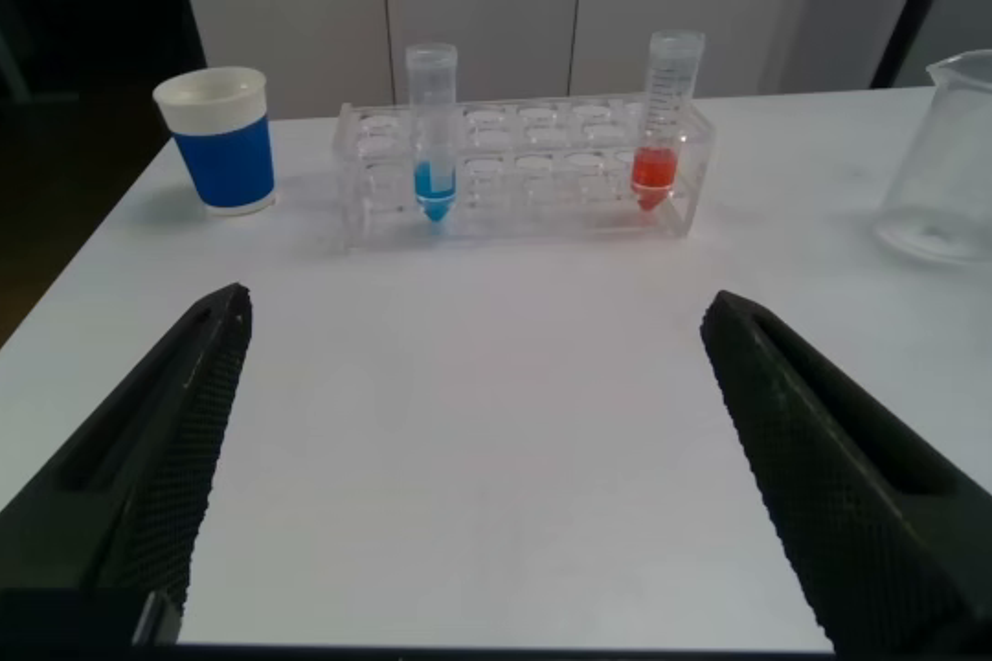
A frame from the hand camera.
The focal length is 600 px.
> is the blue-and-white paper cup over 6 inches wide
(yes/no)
No.
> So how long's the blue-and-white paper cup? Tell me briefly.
I'd guess 4.2 inches.
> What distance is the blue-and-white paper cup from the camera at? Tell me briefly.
15.5 inches.
